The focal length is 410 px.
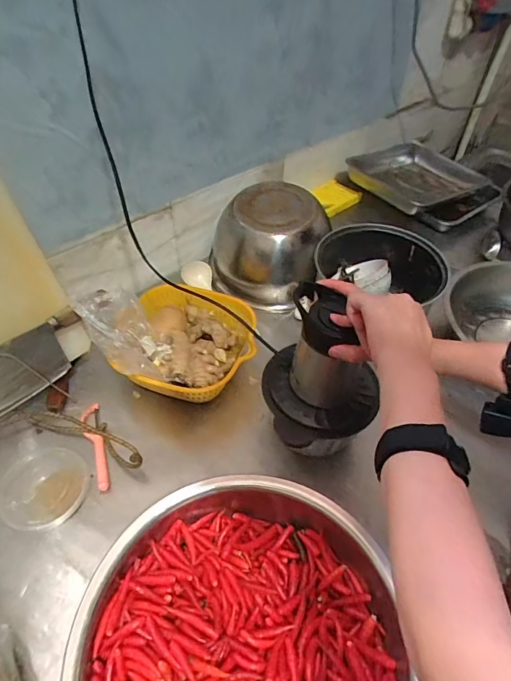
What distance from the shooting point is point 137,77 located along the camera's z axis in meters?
0.626

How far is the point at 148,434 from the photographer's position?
62.0cm

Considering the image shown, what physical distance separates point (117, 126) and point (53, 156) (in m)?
0.111

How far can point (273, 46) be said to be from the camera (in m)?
0.670

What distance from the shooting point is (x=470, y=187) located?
2.714 ft

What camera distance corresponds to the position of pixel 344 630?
404mm

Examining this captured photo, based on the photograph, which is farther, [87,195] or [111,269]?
[111,269]

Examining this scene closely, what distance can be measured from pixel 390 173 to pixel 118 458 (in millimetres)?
744

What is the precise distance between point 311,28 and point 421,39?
0.600 feet

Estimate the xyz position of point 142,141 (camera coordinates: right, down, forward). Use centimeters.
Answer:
(-18.5, -32.2, 67.7)

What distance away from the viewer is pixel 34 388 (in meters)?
0.598

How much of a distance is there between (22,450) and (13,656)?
0.258m

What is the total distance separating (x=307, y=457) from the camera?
0.602 metres

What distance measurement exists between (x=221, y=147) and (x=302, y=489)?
586 millimetres

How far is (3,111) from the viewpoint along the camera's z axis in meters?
0.539

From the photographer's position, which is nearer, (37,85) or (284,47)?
(37,85)

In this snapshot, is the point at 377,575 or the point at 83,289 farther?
the point at 83,289

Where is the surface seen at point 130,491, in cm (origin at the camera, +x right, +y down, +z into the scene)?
(-17.5, 21.1, 56.9)

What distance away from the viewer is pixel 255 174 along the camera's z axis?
78.2 cm

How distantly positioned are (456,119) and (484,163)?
0.128m

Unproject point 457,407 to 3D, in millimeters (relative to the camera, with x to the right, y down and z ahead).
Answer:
(305, 102, 633)

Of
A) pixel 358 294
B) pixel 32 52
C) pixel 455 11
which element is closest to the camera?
pixel 358 294

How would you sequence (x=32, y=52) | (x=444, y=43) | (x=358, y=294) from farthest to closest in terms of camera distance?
(x=444, y=43) → (x=32, y=52) → (x=358, y=294)
